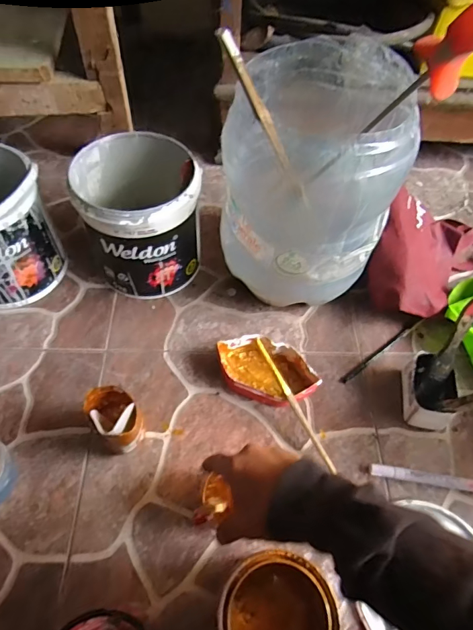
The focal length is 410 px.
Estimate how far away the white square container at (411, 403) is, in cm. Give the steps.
Edge pixels: (430, 353), (430, 431)
Actual size ≈ 11.1 cm
Size in pixels = 431 - 353 = 78 px
Depth = focal length · actual size / size in pixels = 410 · 11.1 / 78 = 58.3 cm
